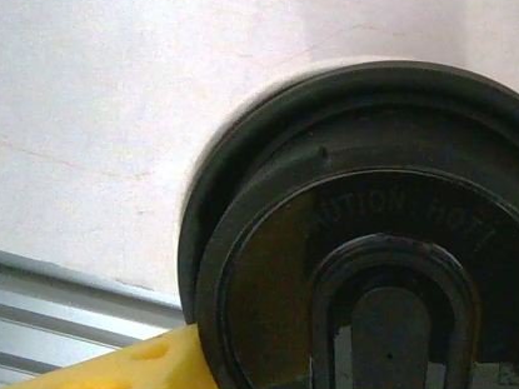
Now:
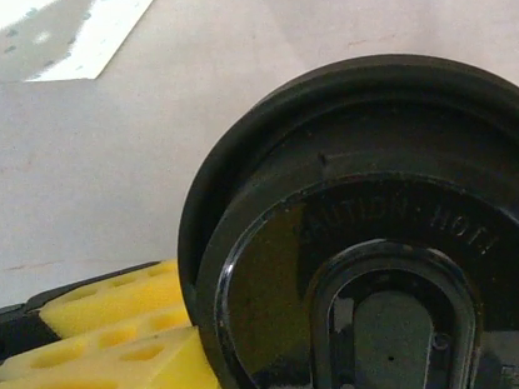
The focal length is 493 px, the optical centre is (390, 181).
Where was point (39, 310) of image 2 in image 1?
moved
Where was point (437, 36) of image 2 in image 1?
[444, 51]
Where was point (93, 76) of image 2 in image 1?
out of view
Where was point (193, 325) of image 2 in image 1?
on the gripper
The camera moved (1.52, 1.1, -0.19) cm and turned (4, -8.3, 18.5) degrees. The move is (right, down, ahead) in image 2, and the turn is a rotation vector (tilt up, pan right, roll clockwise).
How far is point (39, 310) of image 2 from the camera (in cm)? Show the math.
Match in image 1: it moved, so can't triangulate
Depth ≈ 14.2 cm
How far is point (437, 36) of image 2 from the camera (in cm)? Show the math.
Match in image 1: (444, 51)
Lens distortion: small
With the camera's turn undone = (444, 51) rotated by (-4, 8.3, -18.5) degrees = (476, 63)
Parallax in x = 476 − 437 = 39 px
Pixels from centre = 476 − 390 = 86 px
Depth = (focal length × move right − pixels from centre × move ahead) / parallax = (493 × 1.52 − 86 × (-0.19)) / 39 = (749.36 − (-16.34)) / 39 = 765.7 / 39 = 19.6 cm
